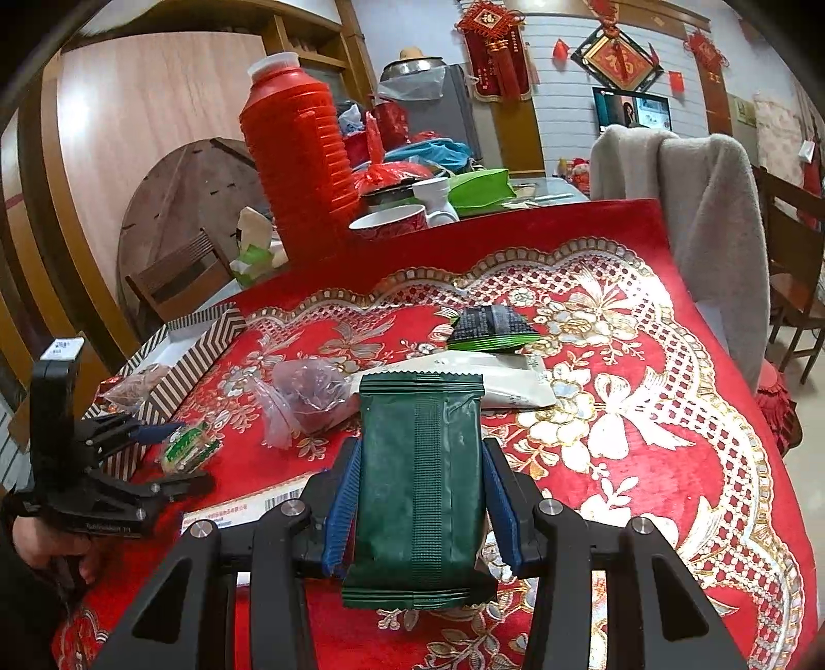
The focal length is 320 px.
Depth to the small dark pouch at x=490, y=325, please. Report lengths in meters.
0.214 m.
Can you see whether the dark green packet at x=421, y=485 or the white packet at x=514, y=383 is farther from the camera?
The white packet, I'd say.
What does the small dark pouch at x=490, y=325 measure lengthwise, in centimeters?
5.7 cm end to end.
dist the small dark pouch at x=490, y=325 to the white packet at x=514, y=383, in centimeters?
The distance is about 4.5 cm.
